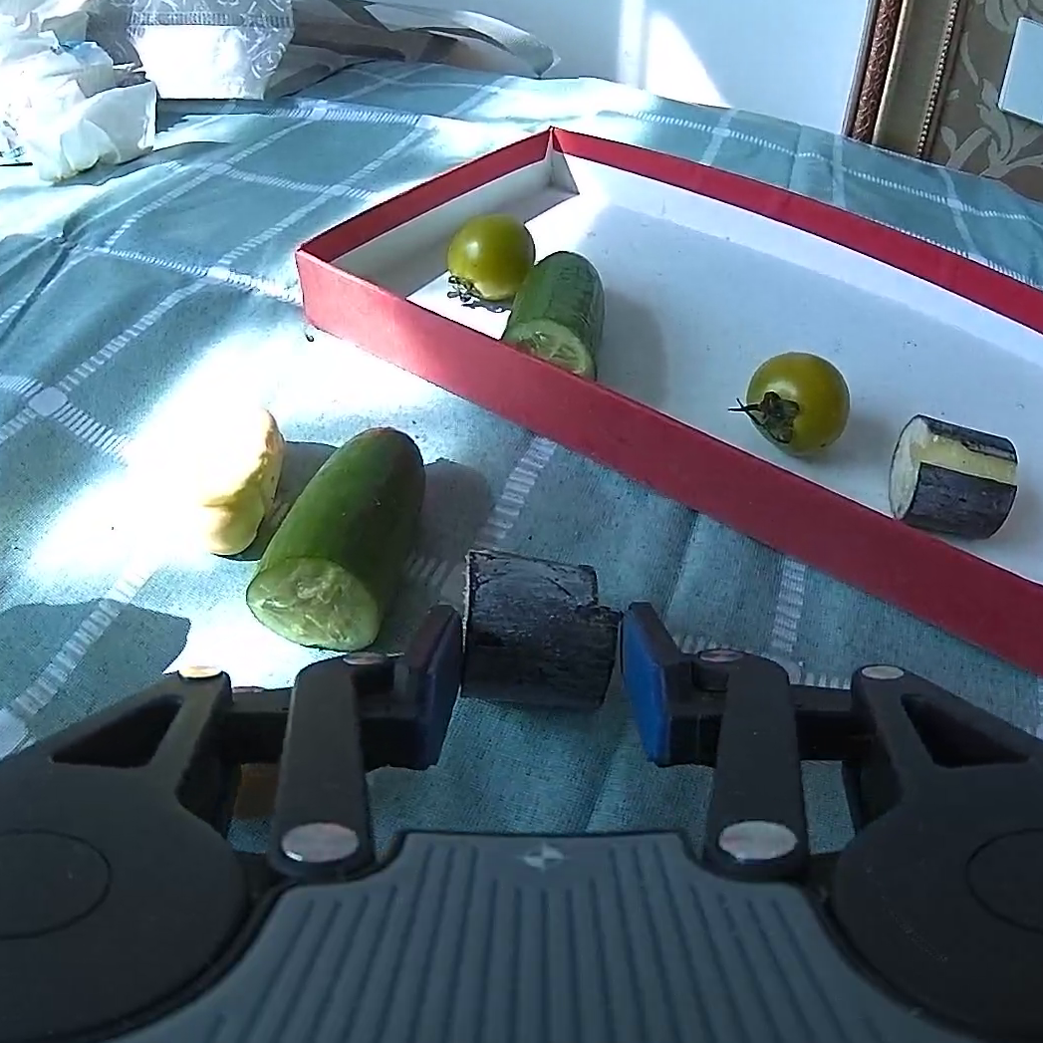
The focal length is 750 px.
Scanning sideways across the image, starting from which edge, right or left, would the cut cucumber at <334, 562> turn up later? Right.
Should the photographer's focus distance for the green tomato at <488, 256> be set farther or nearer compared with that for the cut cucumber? Farther.
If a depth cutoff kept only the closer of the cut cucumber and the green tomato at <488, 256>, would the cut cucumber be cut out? No.
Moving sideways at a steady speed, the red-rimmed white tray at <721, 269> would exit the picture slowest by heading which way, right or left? Left.
